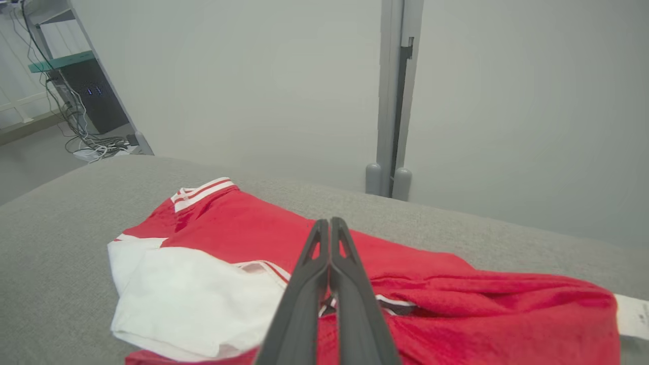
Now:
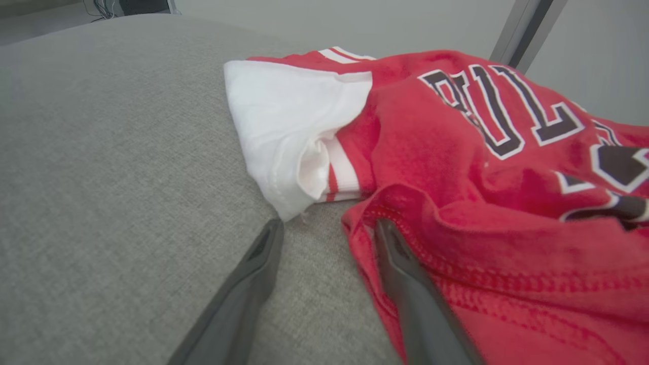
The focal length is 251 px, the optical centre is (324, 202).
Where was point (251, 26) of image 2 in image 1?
[200, 137]
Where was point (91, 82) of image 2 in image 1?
[48, 254]
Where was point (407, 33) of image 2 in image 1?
[315, 130]
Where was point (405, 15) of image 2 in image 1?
[310, 119]
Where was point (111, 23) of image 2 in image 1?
[72, 179]
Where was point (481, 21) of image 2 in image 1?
[363, 116]
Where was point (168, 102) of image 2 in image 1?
[96, 265]
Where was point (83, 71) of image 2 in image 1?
[45, 243]
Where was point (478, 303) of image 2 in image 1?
out of view
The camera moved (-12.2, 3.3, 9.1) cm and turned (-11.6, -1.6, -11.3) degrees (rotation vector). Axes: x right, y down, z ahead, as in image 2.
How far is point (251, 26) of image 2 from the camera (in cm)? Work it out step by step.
Same point in image 1: (200, 137)
Lens distortion: small
Without the rotation = (200, 137) rotated by (11.6, 1.6, 11.3) degrees = (220, 55)
Shift in x = 220 - 251 = -31 px
Pixels from centre = 220 - 324 = -104 px
Depth = (focal length · move right - pixels from centre · move ahead) / shift = (251 · (-12.2) - (-104) · 9.1) / (-31) = (-3062.2 - (-946.4)) / (-31) = -2115.8 / (-31) = 68.3 cm
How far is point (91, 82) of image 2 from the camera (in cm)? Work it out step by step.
Same point in image 1: (48, 254)
Lens distortion: too large to triangulate
Depth ≈ 18.0 cm
